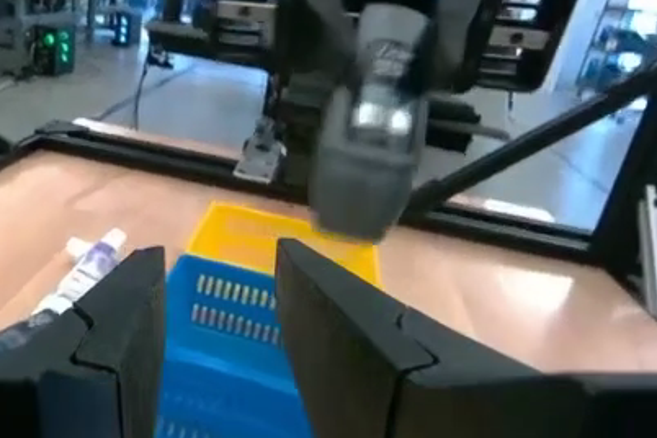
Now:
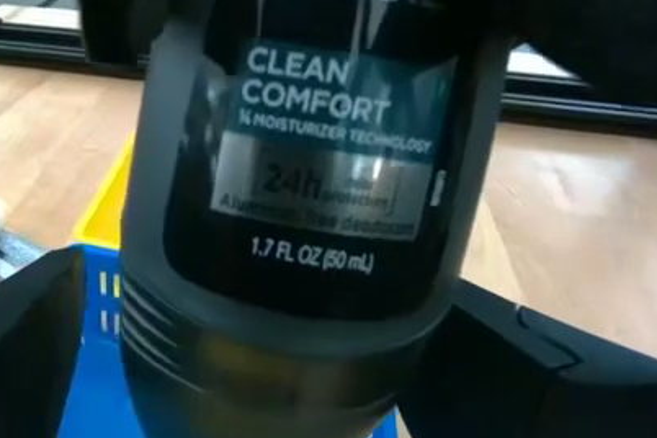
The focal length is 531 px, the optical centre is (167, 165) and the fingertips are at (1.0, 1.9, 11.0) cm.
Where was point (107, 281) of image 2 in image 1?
[203, 282]
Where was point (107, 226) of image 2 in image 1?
[200, 251]
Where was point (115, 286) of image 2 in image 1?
[208, 287]
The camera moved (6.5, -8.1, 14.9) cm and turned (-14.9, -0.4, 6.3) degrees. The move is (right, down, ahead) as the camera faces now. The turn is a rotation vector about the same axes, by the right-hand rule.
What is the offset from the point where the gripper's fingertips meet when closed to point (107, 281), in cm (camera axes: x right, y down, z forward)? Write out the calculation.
Same point in image 1: (203, 282)
Lens distortion: small
With the camera's turn undone = (203, 282) rotated by (14.9, 0.4, -6.3) degrees = (211, 138)
Parallax in y = 138 − 281 = -143 px
Pixels from centre = 138 − 165 = -27 px
Depth = (focal length × move down − pixels from centre × move ahead) ÷ parallax = (531 × (-8.1) − (-27) × 14.9) ÷ (-143) = (-4301.1 − (-402.3)) ÷ (-143) = -3898.8 ÷ (-143) = 27.3 cm
Right of the camera = (x − centre x) × depth ÷ focal length = (107 − 167) × 27.3 ÷ 531 = -3.1 cm
Down from the camera = (y − centre y) × depth ÷ focal length = (281 − 165) × 27.3 ÷ 531 = 6.0 cm
Offset = (right, down, depth) − fingertips = (-3.1, 6.0, 27.3) − (1.0, 1.9, 11.0) = (-4.1, 4.1, 16.3) cm
Would the fingertips close on that exact spot? no
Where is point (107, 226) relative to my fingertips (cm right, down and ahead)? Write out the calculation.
Same point in image 1: (200, 251)
Lens distortion: small
With the camera's turn undone = (200, 251) rotated by (14.9, 0.4, -6.3) degrees = (205, 108)
Parallax in y = 108 − 226 = -118 px
Pixels from centre = 108 − 165 = -57 px
Depth = (focal length × move down − pixels from centre × move ahead) ÷ parallax = (531 × (-8.1) − (-57) × 14.9) ÷ (-118) = (-4301.1 − (-849.3)) ÷ (-118) = -3451.8 ÷ (-118) = 29.3 cm
Right of the camera = (x − centre x) × depth ÷ focal length = (107 − 167) × 29.3 ÷ 531 = -3.3 cm
Down from the camera = (y − centre y) × depth ÷ focal length = (226 − 165) × 29.3 ÷ 531 = 3.4 cm
Offset = (right, down, depth) − fingertips = (-3.3, 3.4, 29.3) − (1.0, 1.9, 11.0) = (-4.3, 1.5, 18.3) cm
Would the fingertips close on that exact spot? no
